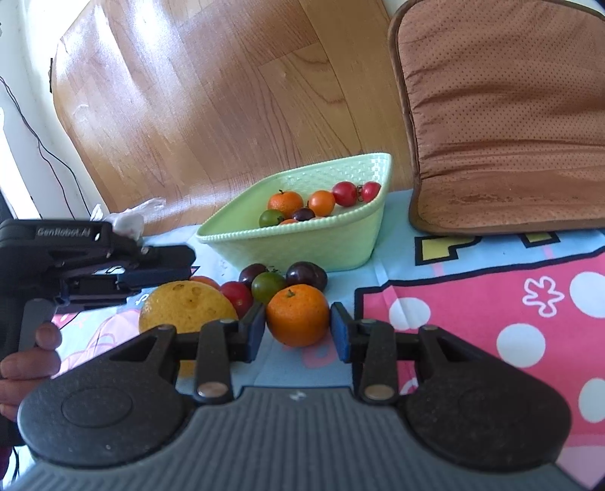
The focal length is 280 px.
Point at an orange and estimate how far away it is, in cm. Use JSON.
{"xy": [297, 312], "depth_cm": 12.7}
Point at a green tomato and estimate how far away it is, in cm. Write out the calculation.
Location: (267, 283)
Opposite edges: (253, 297), (279, 274)
Apparent span = √((279 − 253)² + (297 − 274)²) = 35 px
Actual span ≈ 2.5 cm
Distance = focal length × actual span / apparent span = 280 × 2.5 / 35 = 20.0 cm
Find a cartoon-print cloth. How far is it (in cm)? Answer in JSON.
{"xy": [526, 299], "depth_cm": 12.0}
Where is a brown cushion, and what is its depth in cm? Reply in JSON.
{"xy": [503, 82], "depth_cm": 20.7}
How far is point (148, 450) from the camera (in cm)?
3.6
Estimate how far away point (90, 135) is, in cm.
50.1
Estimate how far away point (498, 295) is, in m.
0.133
